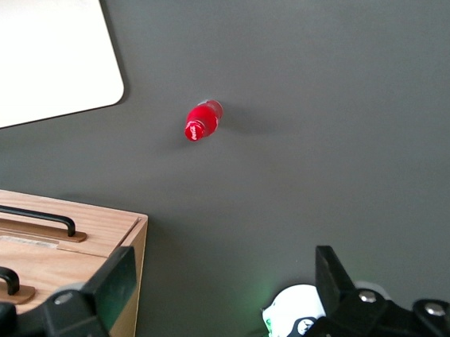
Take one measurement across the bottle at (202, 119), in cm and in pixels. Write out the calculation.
Real size ≈ 5.2 cm
Opposite edges: (192, 109), (214, 131)
Size in the image = √((214 - 192)² + (131 - 109)²) = 31 px
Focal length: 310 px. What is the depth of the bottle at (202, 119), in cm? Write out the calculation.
Distance from the camera = focal length · real size / size in the image = 310 · 5.2 / 31 = 52.0 cm
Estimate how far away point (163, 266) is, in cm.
69.3
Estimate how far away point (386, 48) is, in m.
0.583
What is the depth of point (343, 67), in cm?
59.0
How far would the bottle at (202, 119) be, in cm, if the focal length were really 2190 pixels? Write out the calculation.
Distance from the camera = focal length · real size / size in the image = 2190 · 5.2 / 31 = 367.4 cm
